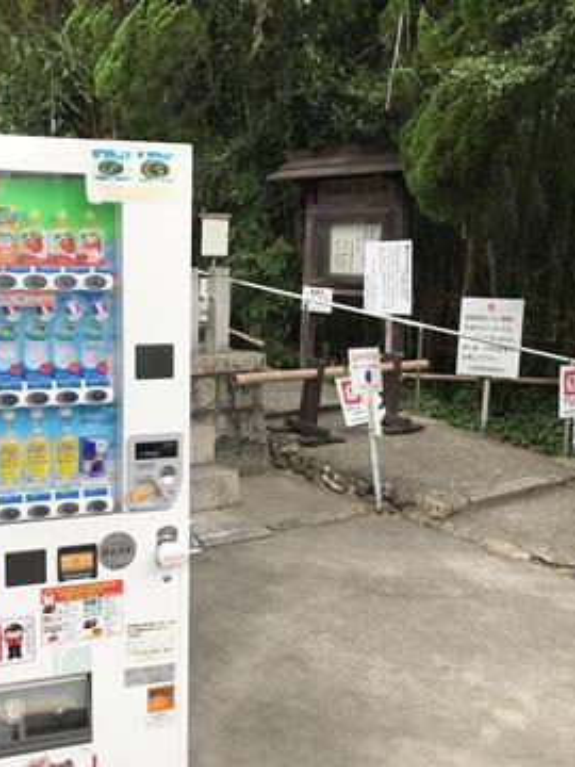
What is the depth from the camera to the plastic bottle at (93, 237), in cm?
235.4
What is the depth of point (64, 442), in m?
2.41
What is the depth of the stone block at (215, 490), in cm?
521.9
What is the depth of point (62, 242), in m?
2.33
